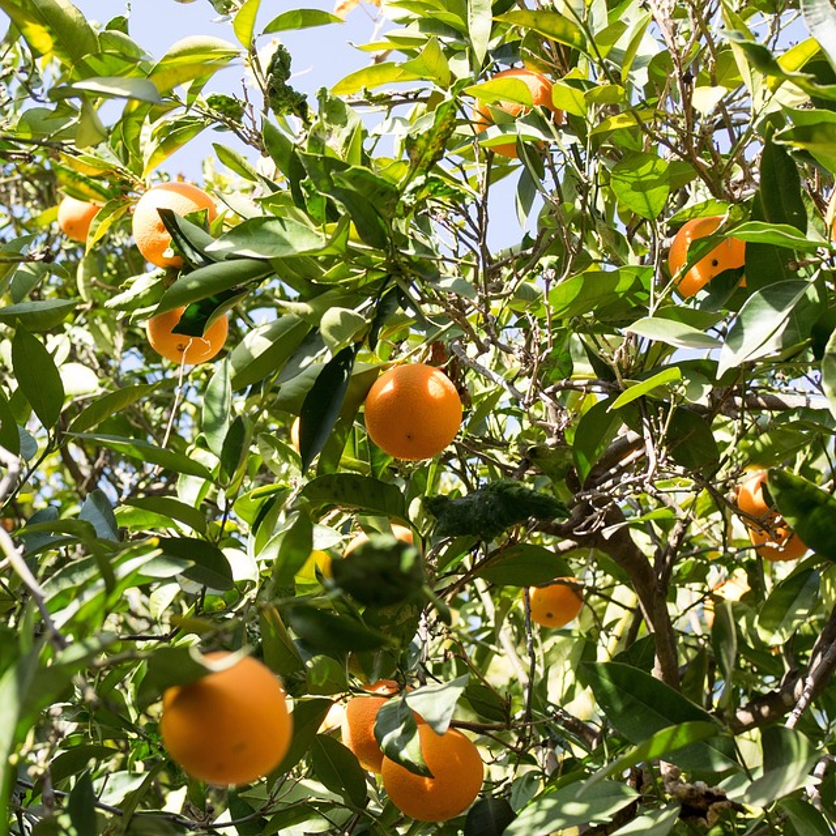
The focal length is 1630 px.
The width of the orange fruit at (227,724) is 69 millimeters.
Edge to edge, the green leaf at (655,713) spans 44 millimeters.
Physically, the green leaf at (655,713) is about 127 millimeters in length.
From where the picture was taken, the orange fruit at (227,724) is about 844 millimeters away.
